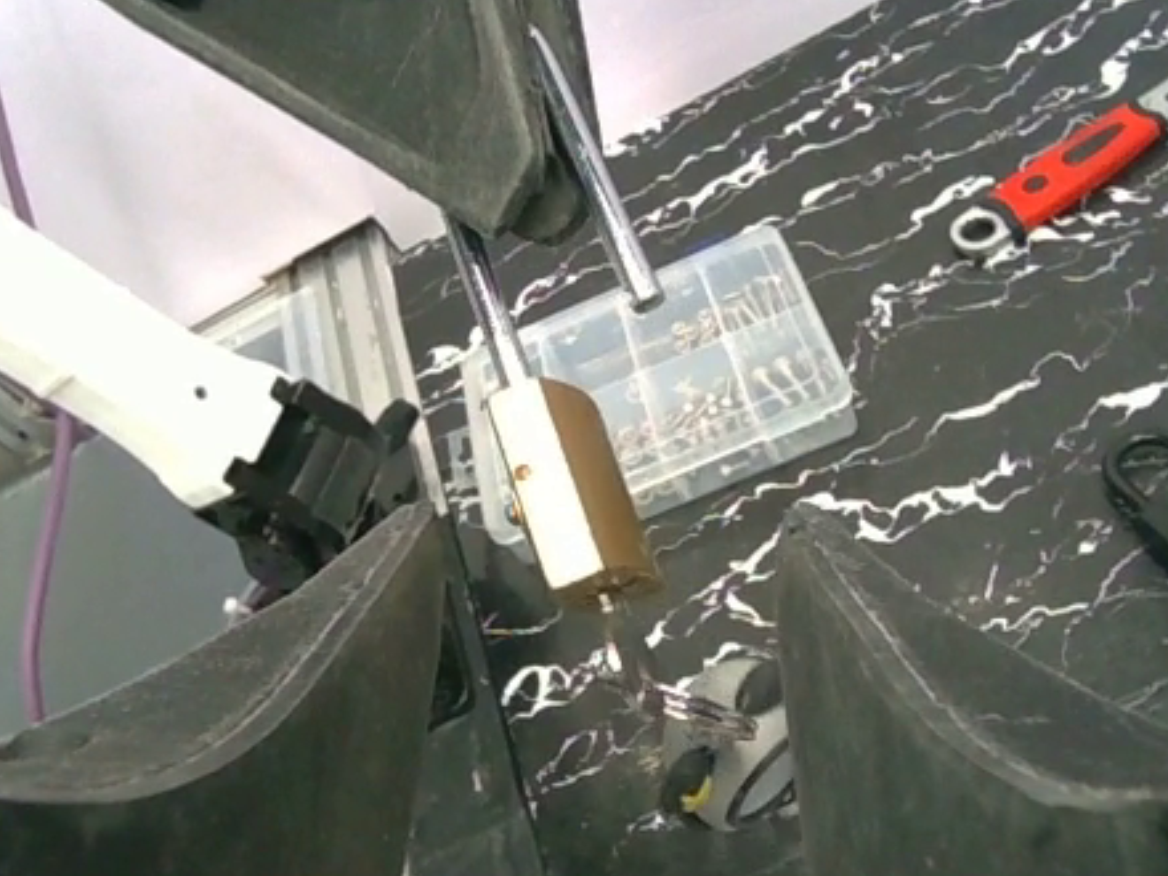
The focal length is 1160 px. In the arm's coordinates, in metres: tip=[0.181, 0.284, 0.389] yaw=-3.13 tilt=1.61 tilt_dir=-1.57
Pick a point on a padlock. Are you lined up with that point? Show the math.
Padlock: pixel (572, 497)
Spot straight below the gripper: (605, 522)
Offset right in the picture ≈ 0.002 m
Offset up in the picture ≈ -0.007 m (measured in the arm's xy plane; from this camera angle, the point appears above the landing spot)
Picture right, in the arm's axes = (cos(yaw), sin(yaw)) = (cos(-3.13), sin(-3.13)) = (-1.000, -0.012)
Picture up, in the arm's axes = (-sin(yaw), cos(yaw)) = (0.012, -1.000)
Move = offset right · picture right + offset up · picture up = 0.002 · (-1.000, -0.012) + (-0.007) · (0.012, -1.000) = (-0.002, 0.007) m
Goal = tip + move = (0.181, 0.284) + (-0.002, 0.007) = (0.179, 0.291) m
Distance to move = √((-0.002)² + 0.007²) = 0.007 m
Lined up (within 0.02 m)? 0.007 < 0.02, so yes
